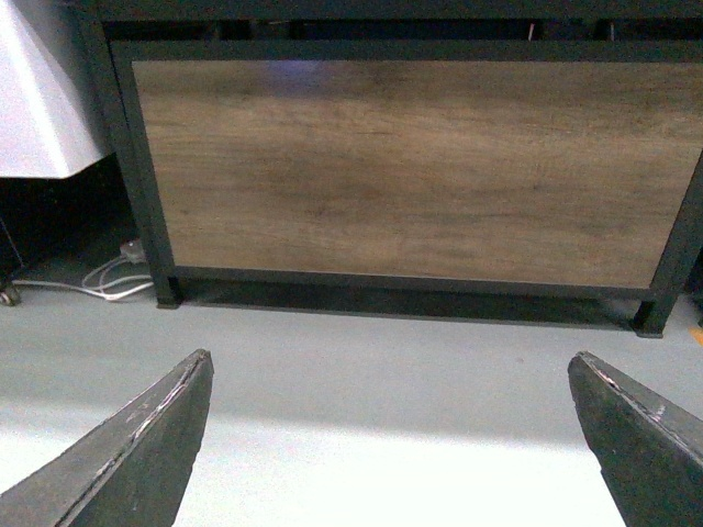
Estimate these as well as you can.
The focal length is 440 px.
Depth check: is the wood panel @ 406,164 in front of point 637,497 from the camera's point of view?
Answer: No.
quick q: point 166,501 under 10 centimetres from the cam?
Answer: Yes.
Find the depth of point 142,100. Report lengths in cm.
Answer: 75.2 centimetres.
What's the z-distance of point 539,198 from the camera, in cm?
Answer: 77.6 centimetres.
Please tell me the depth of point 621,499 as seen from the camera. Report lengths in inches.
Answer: 3.3 inches.
